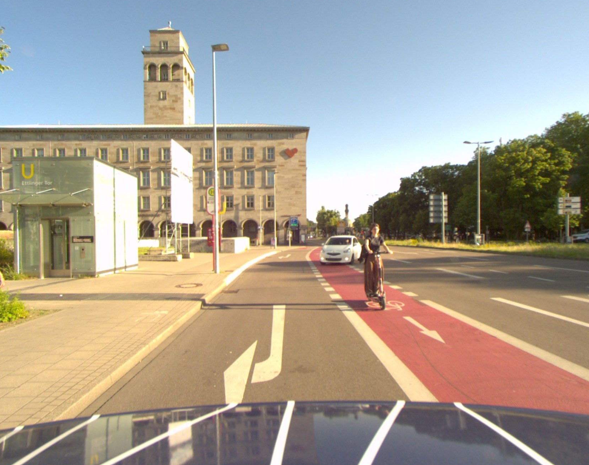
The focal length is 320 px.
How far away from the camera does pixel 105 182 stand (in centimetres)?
1209

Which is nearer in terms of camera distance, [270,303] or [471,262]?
[270,303]

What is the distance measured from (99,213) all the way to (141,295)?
465 centimetres

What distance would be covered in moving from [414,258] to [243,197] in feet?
132

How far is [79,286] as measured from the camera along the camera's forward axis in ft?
33.5

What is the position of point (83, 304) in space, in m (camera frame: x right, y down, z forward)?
(-4.99, 1.69, 7.57)

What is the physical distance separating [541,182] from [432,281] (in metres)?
52.5

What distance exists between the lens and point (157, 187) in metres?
55.5

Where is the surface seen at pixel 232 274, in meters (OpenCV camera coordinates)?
(-2.48, 1.66, 12.80)

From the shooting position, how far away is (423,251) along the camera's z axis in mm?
25900

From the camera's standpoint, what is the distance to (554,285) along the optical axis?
31.0 feet

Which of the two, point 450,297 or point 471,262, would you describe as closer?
point 450,297

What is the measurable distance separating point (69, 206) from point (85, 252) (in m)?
1.67

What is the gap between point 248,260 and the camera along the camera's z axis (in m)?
19.5

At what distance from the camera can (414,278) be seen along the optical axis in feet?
38.0

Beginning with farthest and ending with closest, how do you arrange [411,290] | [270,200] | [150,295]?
[270,200] → [411,290] → [150,295]

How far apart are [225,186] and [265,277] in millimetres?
45254

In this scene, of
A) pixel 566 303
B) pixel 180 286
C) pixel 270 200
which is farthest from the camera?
pixel 270 200

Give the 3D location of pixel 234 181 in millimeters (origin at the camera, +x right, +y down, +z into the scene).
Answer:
(-10474, -8776, 55998)

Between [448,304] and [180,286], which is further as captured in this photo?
[180,286]

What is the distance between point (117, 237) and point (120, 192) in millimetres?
1826

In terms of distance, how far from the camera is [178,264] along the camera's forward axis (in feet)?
57.8

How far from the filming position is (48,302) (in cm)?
765
